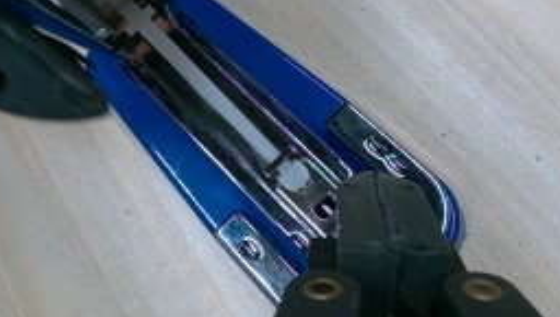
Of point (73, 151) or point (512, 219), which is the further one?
point (73, 151)

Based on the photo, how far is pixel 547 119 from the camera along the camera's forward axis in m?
0.13

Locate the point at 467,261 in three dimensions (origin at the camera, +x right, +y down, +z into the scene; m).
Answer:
(0.053, 0.029, 0.127)

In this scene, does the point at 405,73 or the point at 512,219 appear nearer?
the point at 512,219

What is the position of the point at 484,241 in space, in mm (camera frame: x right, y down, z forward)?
(58, 23, 128)

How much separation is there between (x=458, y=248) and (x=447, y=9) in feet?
0.26

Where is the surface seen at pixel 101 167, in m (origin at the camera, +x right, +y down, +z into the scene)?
(-0.059, 0.003, 0.168)

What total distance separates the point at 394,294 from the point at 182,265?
0.319 feet

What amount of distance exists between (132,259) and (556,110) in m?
0.14

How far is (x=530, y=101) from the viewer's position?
137 millimetres

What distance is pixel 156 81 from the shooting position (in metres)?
0.15

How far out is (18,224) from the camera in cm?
17.0

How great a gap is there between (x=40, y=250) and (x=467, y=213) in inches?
5.39

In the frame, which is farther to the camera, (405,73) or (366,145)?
(405,73)

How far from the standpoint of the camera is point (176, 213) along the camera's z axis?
0.510 feet

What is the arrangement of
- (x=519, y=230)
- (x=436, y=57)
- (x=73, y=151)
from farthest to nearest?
(x=73, y=151) → (x=436, y=57) → (x=519, y=230)

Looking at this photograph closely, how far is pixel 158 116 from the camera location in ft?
0.51

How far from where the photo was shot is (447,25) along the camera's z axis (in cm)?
15.2

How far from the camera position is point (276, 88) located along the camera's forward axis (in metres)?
0.15

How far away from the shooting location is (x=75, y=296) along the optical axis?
155 mm

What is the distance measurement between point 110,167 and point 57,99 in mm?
112

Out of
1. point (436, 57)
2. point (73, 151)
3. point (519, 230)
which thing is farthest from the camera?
point (73, 151)

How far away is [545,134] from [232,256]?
9.8 centimetres
